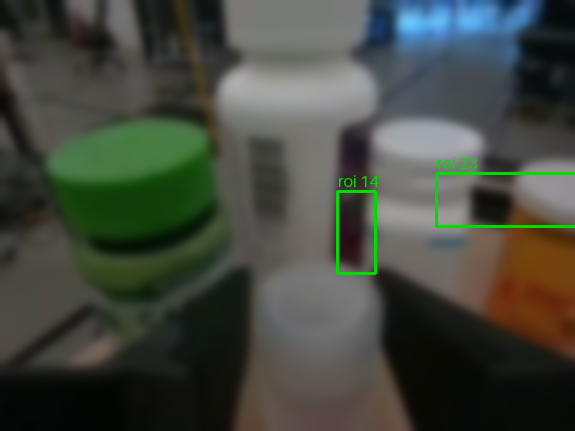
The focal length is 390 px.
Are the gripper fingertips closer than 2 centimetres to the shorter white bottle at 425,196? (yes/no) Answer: No.
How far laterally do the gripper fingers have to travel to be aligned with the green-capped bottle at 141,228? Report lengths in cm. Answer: Left by 4.5 centimetres.
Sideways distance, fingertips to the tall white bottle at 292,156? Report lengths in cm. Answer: Left by 0.5 centimetres.
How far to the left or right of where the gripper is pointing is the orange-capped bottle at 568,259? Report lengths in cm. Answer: Right by 9.2 centimetres.
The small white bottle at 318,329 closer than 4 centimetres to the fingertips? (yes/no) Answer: Yes.
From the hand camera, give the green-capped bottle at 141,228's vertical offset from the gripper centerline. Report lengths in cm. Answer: Up by 1.9 centimetres.
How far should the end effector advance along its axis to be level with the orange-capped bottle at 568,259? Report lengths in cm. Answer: 2.6 centimetres.
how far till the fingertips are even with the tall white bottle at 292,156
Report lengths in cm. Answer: 3.9 centimetres.
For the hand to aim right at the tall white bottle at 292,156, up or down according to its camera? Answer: Up.
